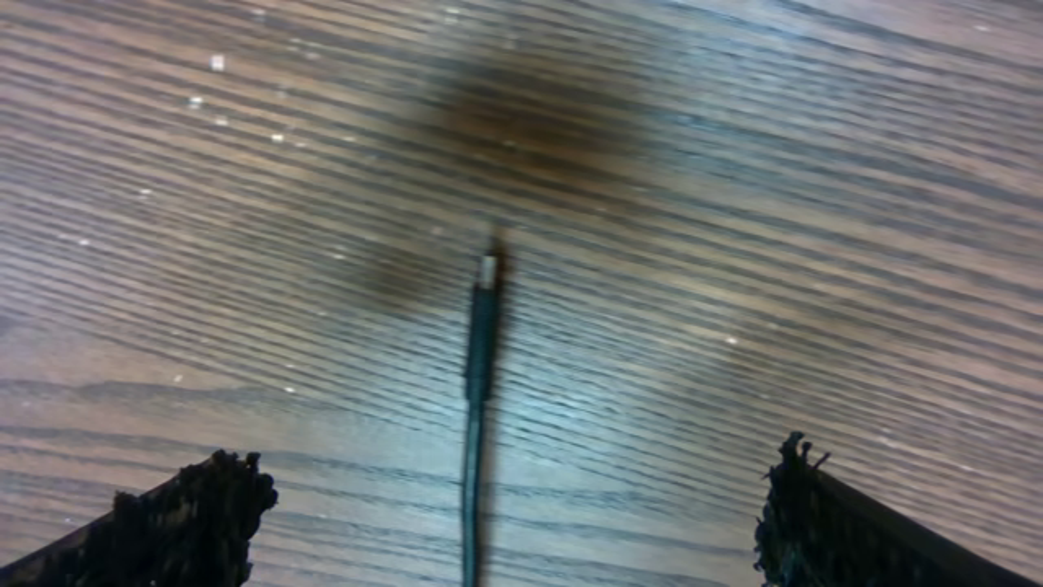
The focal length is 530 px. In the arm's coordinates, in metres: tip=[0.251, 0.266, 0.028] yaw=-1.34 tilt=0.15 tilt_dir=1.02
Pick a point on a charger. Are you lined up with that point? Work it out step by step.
Charger: pixel (475, 449)
Going straight down, the gripper lands at: (533, 383)
Offset right in the image: about -0.015 m
Offset up in the image: about -0.020 m
Image right, in the arm's axes = (cos(yaw), sin(yaw)) = (cos(-1.34), sin(-1.34)) = (0.229, -0.973)
Image up, in the arm's axes = (-sin(yaw), cos(yaw)) = (0.973, 0.229)
Move = offset right * image right + offset up * image up = -0.015 * (0.229, -0.973) + (-0.020) * (0.973, 0.229) = (-0.023, 0.010) m
New position = tip + move = (0.251, 0.266) + (-0.023, 0.010) = (0.228, 0.276) m
Distance to move = sqrt((-0.023)^2 + 0.010^2) = 0.025 m
Lined up (within 0.02 m)? 0.025 >= 0.02, so no
